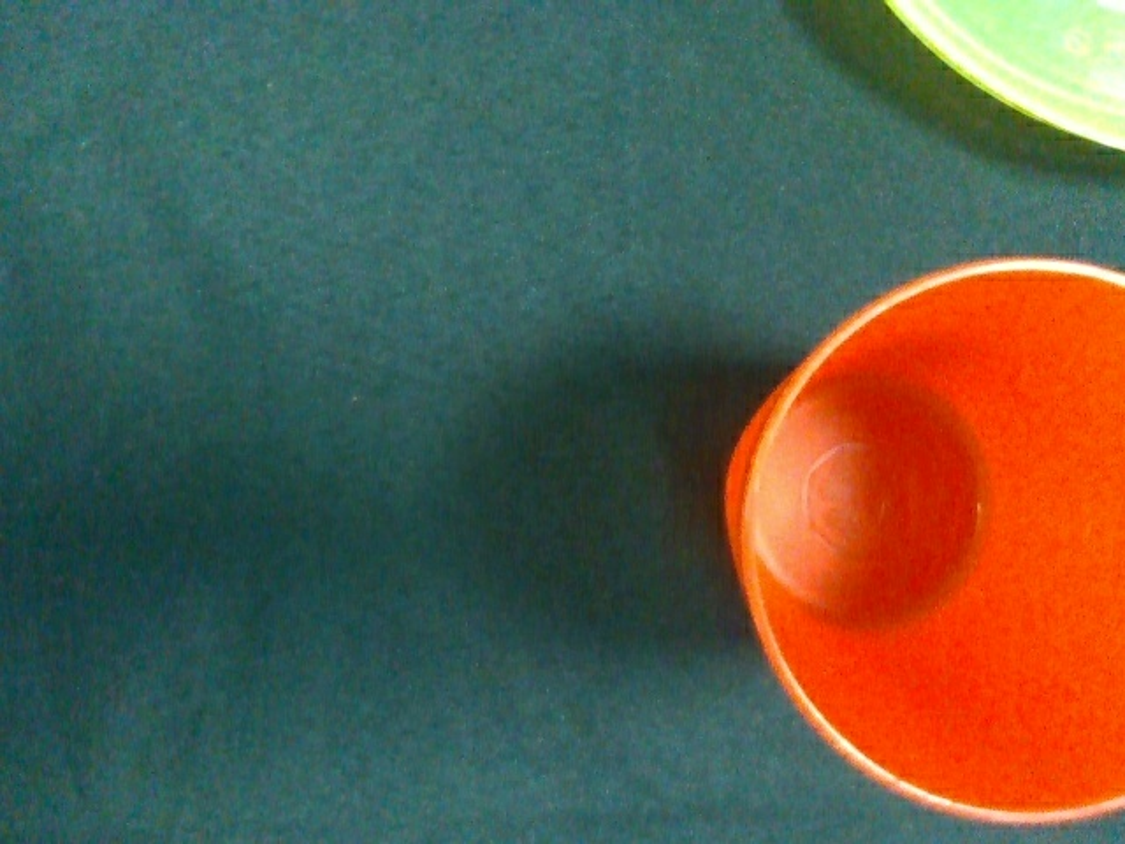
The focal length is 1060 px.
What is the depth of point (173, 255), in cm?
23.0
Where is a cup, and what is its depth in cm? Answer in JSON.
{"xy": [941, 545], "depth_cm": 22.9}
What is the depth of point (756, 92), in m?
0.230
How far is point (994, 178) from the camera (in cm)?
23.0
